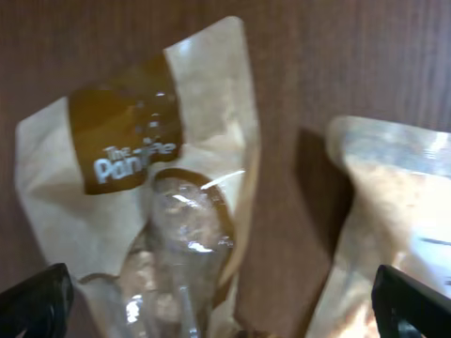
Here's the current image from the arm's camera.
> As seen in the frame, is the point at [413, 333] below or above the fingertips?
The point at [413, 333] appears below the fingertips in the frame.
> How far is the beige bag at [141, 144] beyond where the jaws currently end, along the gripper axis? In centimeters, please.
About 9.1 cm along the axis.
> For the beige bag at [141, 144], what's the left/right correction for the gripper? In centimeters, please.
4.7 cm left, roughly.
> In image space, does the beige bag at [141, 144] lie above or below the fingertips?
The beige bag at [141, 144] appears above the fingertips in the shot.
